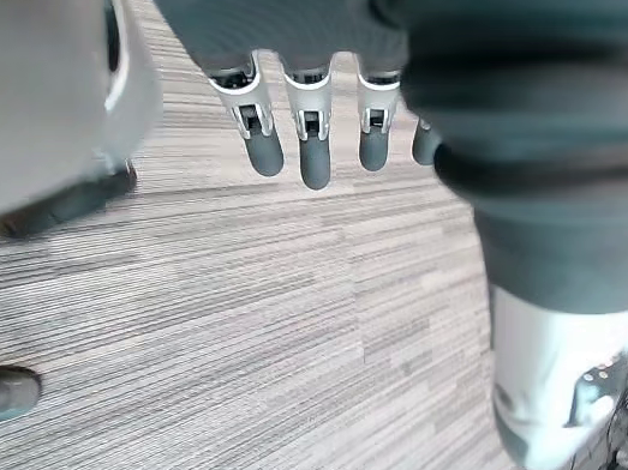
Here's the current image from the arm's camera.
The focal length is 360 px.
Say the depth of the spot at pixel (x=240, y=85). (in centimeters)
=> around 11.3 centimeters
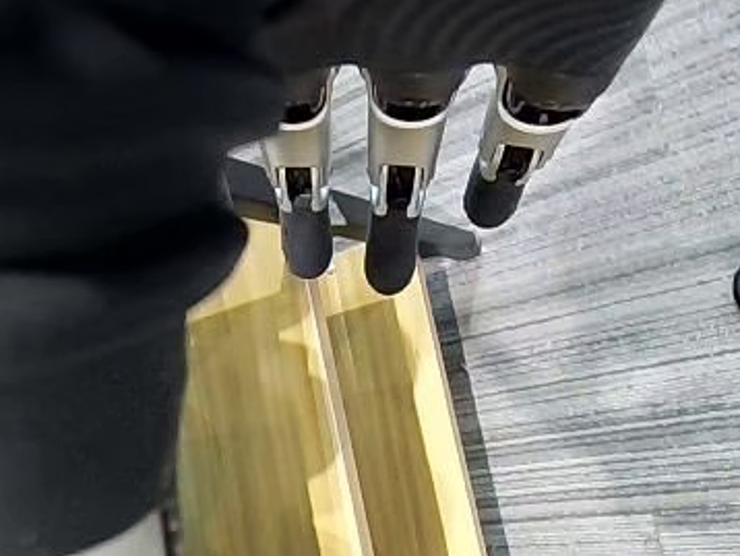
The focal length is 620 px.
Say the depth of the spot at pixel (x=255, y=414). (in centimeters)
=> around 38.1 centimeters
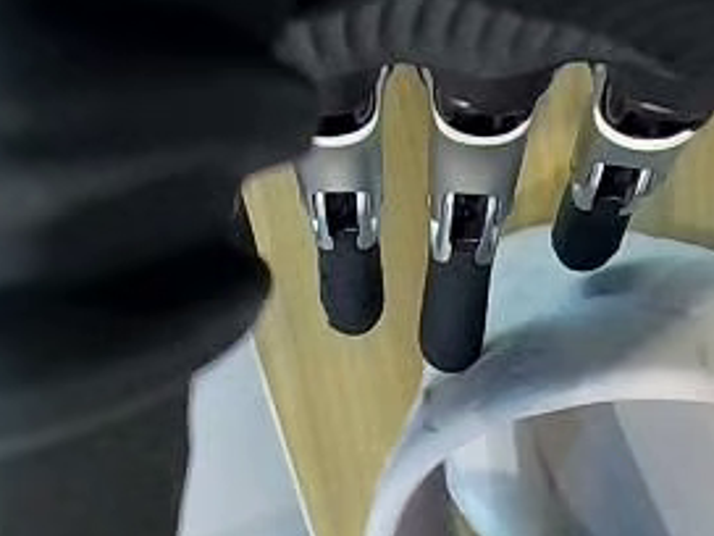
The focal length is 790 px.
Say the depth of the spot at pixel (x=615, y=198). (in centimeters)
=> around 13.8 centimeters
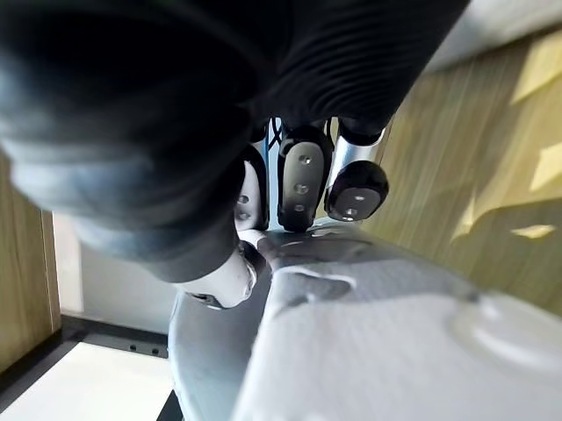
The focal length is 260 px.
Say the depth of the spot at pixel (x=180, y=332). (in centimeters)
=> around 9.7 centimeters
